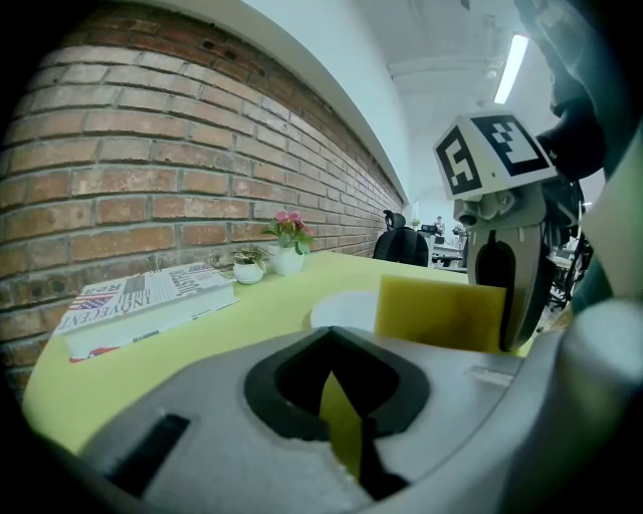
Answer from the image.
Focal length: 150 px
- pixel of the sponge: (442, 312)
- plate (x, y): (342, 310)
